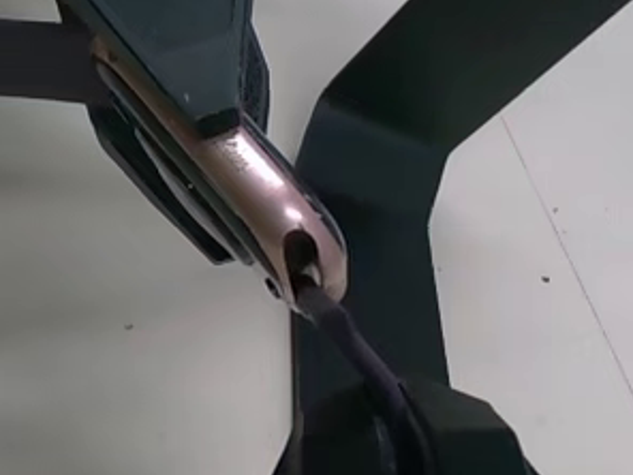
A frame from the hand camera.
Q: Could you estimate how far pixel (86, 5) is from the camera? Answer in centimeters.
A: 9.1 centimeters or so.
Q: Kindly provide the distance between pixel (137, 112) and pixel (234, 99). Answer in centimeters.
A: I'd say 1.3 centimeters.
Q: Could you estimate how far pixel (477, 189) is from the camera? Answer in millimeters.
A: About 314 millimeters from the camera.
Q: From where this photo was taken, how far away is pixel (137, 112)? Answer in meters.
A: 0.096 meters.
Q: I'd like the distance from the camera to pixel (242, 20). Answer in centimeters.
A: It's roughly 9.3 centimeters from the lens.
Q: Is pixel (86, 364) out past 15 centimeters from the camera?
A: Yes.
